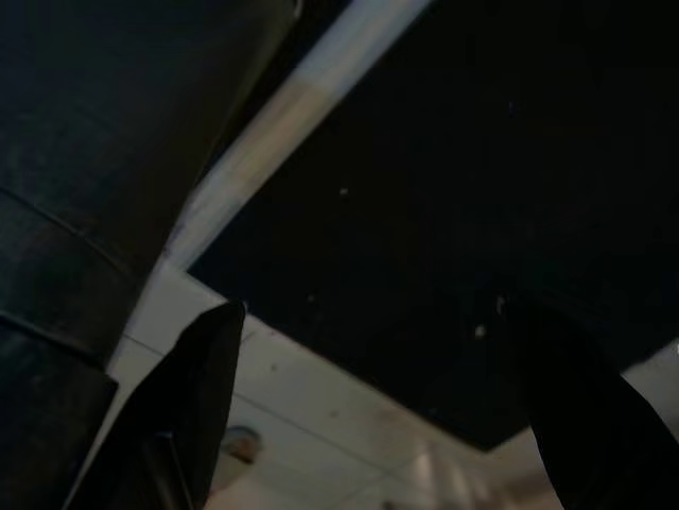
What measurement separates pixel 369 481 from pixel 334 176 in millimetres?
705

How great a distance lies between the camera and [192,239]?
0.649 m

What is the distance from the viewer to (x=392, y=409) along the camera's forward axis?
0.840m

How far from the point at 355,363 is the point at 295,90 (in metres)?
0.477

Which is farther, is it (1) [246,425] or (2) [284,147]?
(1) [246,425]

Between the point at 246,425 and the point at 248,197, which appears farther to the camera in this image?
the point at 246,425

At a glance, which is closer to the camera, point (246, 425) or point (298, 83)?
point (298, 83)

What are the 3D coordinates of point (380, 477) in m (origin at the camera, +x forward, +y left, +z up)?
(0.936, -0.088, -0.496)

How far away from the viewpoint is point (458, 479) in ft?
3.071

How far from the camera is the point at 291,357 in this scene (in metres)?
0.775

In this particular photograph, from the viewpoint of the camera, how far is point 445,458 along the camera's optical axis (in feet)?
2.968

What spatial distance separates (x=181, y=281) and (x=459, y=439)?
2.069ft

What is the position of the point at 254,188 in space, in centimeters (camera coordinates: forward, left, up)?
(60.7, 12.1, 8.7)

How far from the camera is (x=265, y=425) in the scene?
0.863m

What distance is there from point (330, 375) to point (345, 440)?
0.179 meters

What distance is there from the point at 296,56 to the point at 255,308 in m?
0.391

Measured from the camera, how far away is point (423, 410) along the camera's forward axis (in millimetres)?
838

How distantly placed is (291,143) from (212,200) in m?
0.146

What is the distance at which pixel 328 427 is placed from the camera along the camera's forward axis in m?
0.864

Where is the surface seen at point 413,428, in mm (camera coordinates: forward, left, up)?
(862, -147, -358)

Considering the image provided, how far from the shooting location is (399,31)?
1.664 ft
